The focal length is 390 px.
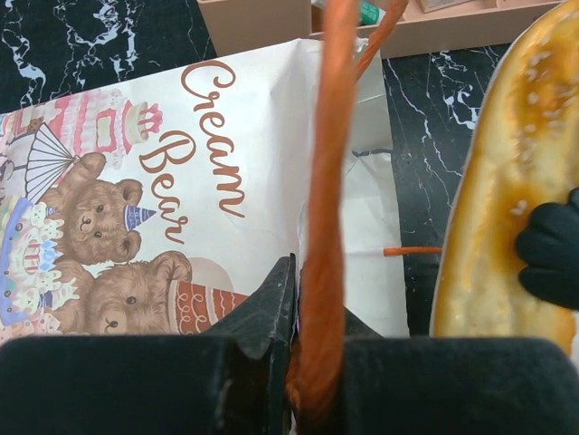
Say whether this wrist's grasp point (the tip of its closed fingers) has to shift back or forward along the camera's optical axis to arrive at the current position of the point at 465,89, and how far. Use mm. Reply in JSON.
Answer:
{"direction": "forward", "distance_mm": 198}

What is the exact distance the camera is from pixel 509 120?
158mm

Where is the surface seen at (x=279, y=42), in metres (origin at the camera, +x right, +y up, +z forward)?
(-0.009, 0.148, 0.332)

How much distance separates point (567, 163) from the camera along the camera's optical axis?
0.143 meters

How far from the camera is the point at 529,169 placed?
0.495 feet

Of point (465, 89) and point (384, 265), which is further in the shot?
point (465, 89)

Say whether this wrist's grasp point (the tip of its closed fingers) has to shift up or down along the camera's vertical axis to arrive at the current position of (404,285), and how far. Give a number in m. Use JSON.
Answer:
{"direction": "down", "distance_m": 0.031}

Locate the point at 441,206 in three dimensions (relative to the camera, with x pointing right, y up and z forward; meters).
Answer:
(0.123, 0.009, 0.314)

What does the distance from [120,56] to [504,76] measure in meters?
0.355

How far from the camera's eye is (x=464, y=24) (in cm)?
33.1

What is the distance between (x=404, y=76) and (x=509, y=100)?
0.213m

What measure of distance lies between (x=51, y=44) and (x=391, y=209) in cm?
37.3

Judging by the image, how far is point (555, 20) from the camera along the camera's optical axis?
0.153m

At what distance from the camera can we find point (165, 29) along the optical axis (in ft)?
1.293

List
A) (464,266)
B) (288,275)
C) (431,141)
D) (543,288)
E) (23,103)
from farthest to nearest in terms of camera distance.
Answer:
(23,103), (431,141), (464,266), (543,288), (288,275)

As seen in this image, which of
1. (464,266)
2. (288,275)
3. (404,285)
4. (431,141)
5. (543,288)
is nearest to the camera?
(288,275)

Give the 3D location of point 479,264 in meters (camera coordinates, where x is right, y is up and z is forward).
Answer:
(0.080, -0.020, 0.161)

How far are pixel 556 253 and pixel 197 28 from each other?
1.226ft

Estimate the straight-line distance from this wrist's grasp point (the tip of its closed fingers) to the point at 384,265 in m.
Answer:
0.167

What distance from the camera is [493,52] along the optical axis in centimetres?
35.6

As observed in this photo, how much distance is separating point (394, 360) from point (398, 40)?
1.195ft

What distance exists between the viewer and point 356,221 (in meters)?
0.307

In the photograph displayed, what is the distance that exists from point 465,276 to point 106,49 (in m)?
0.392

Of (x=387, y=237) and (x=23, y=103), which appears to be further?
(x=23, y=103)

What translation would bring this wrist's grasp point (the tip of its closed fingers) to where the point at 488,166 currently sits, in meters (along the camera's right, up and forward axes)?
(0.081, 0.042, 0.012)

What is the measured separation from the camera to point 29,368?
34 mm

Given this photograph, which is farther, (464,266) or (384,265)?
(384,265)
